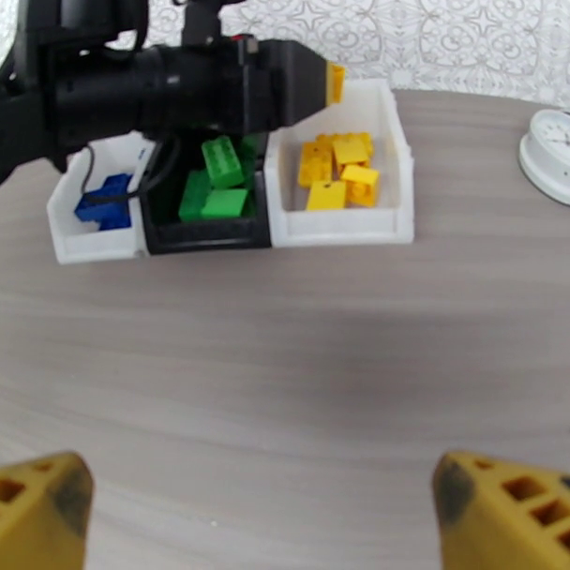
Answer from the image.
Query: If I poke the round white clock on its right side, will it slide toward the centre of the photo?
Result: yes
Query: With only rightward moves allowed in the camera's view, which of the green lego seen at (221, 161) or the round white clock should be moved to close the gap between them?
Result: the green lego
